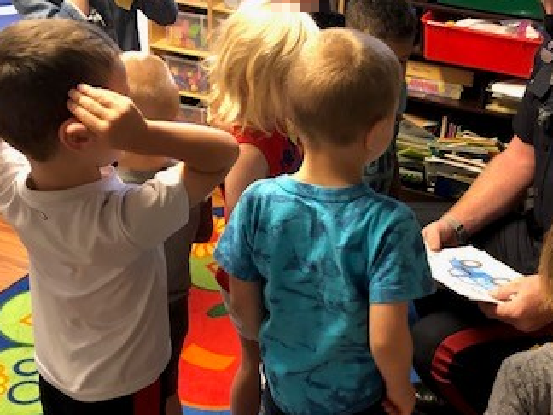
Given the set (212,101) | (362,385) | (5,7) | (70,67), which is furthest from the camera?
(5,7)

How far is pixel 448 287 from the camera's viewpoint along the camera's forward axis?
1.84 metres

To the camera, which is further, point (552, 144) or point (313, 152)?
point (552, 144)

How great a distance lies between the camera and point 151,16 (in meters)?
2.62

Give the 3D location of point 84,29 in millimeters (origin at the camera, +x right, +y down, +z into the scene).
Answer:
(-280, -260, 1258)

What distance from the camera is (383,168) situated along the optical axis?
1.92 metres

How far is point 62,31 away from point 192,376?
4.76 feet

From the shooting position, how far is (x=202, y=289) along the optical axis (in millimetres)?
2884

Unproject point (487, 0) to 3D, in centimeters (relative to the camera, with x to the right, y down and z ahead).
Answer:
(78, -76, 306)

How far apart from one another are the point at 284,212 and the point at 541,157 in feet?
2.96

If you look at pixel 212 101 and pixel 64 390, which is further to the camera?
pixel 212 101

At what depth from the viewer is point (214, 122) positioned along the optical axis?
5.65 feet

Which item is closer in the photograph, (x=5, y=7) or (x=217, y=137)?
(x=217, y=137)

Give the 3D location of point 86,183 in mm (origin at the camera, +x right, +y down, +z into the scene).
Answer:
(-290, -36, 1304)

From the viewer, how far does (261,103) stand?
1.67 m

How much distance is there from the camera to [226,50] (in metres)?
1.69

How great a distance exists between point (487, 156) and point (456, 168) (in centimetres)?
13

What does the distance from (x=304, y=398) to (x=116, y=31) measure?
1.48 metres

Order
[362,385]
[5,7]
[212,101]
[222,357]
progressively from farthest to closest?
[5,7]
[222,357]
[212,101]
[362,385]

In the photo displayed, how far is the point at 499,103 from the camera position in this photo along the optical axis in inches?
125

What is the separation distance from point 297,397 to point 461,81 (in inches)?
81.3

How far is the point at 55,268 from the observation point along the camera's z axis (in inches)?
53.4

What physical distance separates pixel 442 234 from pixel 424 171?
4.10 ft
